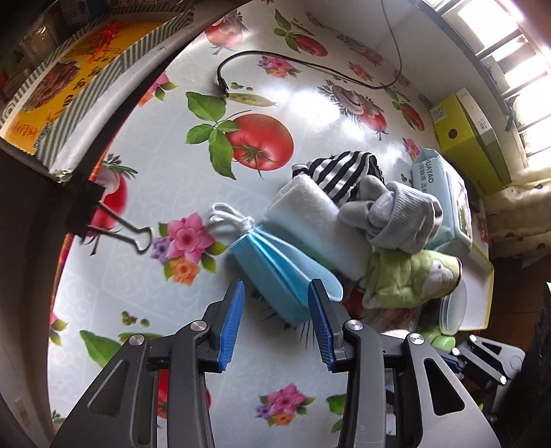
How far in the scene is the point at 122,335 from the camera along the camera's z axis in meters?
0.127

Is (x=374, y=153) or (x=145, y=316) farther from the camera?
(x=374, y=153)

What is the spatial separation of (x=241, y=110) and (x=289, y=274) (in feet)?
0.554

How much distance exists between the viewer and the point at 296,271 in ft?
0.481

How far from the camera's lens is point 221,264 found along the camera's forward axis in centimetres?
16.5

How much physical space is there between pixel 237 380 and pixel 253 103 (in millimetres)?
274

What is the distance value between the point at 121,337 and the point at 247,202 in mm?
164

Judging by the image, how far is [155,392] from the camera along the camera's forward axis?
0.179 feet

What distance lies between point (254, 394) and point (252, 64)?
366mm

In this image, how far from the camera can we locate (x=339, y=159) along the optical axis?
169 mm

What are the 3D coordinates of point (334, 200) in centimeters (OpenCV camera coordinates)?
(4.8, -2.4, 16.2)

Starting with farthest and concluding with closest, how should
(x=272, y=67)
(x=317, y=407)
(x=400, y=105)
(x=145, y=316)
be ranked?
(x=400, y=105) > (x=272, y=67) > (x=317, y=407) > (x=145, y=316)

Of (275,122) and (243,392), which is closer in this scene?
(243,392)

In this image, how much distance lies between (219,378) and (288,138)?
0.237m

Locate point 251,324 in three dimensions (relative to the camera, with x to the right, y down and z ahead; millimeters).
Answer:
(-19, 77, 163)

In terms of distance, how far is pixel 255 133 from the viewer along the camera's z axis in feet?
0.634

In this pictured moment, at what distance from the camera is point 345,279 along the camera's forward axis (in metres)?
0.195

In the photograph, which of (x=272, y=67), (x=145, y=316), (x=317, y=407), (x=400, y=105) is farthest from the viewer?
(x=400, y=105)

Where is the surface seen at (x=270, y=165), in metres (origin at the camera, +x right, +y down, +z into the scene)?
(-0.003, -0.062, 0.192)

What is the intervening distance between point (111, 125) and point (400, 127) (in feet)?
1.387

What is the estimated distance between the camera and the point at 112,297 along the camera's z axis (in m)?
0.131

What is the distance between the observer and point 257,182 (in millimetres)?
186

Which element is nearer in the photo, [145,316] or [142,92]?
[145,316]
